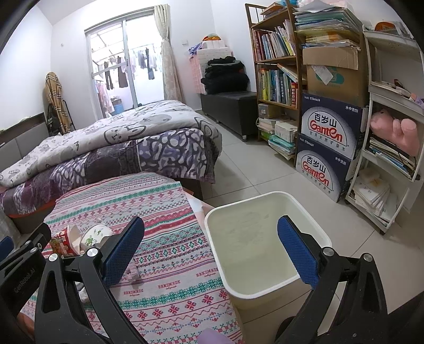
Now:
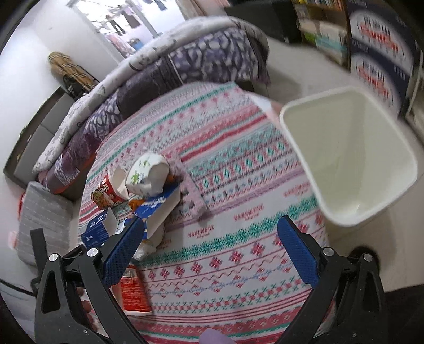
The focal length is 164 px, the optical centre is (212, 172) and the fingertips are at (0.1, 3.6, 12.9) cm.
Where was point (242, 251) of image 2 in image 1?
[162, 309]
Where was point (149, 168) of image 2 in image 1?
[101, 237]
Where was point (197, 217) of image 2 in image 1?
[131, 281]
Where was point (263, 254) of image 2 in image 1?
[177, 313]
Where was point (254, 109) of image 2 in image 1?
[187, 210]
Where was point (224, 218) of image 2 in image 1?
[151, 285]
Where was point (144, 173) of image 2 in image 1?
[96, 240]
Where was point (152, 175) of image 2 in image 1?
[102, 243]
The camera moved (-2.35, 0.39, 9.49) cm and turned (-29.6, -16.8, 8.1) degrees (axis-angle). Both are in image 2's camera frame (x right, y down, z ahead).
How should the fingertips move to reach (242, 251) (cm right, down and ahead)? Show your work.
In image 1: (162, 309)
Lens distortion: too large to triangulate
Depth by eye: about 18.2 cm
Right of the camera: about 3.7 cm
Down from the camera: about 9.7 cm
From the fingertips = (right, down, depth) - fingertips = (3.7, 9.7, 18.2) - (0.1, 3.6, 12.9) = (3.6, 6.1, 5.3) cm
Between the fingers? no
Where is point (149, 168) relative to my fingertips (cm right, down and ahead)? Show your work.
In image 1: (101, 237)
Lens distortion: too large to triangulate
Depth by eye: about 24.3 cm
Right of the camera: about -9.8 cm
Down from the camera: about -0.7 cm
From the fingertips = (right, down, depth) - fingertips = (-9.8, -0.7, 24.3) - (0.1, 3.6, 12.9) = (-9.9, -4.3, 11.4) cm
Between the fingers? no
